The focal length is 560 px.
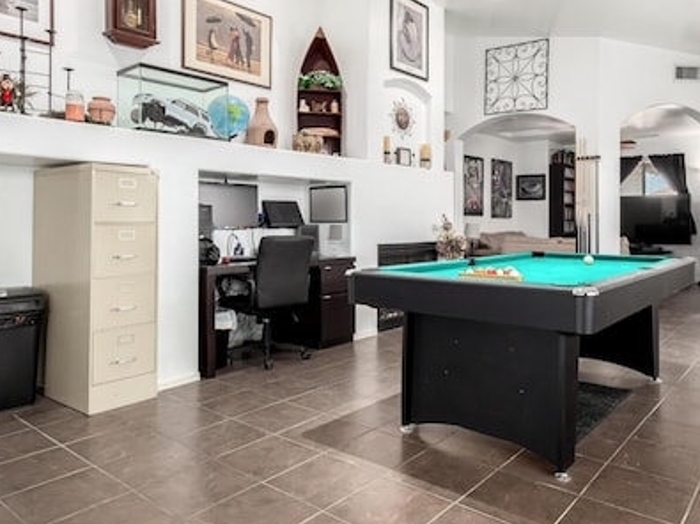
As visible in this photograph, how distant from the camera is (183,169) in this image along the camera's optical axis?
398 centimetres

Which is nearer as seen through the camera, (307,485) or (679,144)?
(307,485)

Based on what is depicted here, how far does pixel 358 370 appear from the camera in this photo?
429 centimetres

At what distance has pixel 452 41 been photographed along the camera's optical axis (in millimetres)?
7456

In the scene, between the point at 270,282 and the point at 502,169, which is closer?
the point at 270,282

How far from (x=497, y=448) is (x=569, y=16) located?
504 centimetres

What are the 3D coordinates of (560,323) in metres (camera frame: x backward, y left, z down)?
(-2.19, -0.84, 0.24)

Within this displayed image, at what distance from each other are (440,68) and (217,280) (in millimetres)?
3720

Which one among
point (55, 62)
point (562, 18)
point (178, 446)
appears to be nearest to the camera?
point (178, 446)

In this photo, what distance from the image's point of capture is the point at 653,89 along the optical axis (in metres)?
6.65

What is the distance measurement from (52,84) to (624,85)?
6.18 meters

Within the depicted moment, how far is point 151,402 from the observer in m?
3.65

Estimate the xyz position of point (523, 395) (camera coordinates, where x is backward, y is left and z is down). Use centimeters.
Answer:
(-259, -81, 62)

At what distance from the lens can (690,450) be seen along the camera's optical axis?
8.98 feet

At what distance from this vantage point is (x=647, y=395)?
3586mm

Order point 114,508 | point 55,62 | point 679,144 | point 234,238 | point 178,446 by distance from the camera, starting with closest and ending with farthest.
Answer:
point 114,508
point 178,446
point 55,62
point 234,238
point 679,144

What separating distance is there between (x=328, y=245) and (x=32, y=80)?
2761 millimetres

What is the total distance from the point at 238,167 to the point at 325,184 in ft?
3.97

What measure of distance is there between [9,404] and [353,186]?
3.08m

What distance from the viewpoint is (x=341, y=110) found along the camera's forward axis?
18.2 ft

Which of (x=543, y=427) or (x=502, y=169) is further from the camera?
(x=502, y=169)

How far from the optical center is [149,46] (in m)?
4.22

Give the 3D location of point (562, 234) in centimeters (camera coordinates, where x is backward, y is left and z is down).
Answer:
(-1024, -402, -53)
